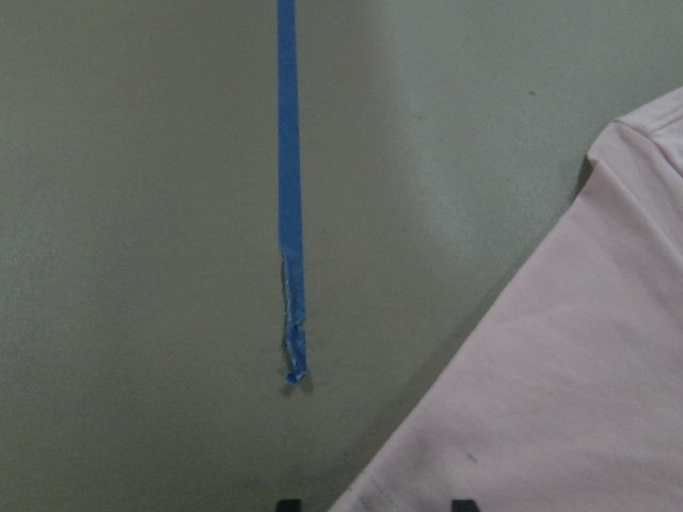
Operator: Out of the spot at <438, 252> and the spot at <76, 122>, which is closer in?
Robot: The spot at <438, 252>
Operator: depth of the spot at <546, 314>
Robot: 19.0 cm
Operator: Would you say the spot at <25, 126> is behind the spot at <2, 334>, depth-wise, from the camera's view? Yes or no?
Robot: Yes
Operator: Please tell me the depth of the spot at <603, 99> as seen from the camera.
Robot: 24.5 cm
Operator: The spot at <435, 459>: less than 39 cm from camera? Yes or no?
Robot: Yes
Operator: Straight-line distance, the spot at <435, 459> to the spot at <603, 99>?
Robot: 19.3 cm
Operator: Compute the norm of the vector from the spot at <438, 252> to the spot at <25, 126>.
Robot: 20.5 cm
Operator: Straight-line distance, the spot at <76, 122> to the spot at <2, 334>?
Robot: 10.8 cm
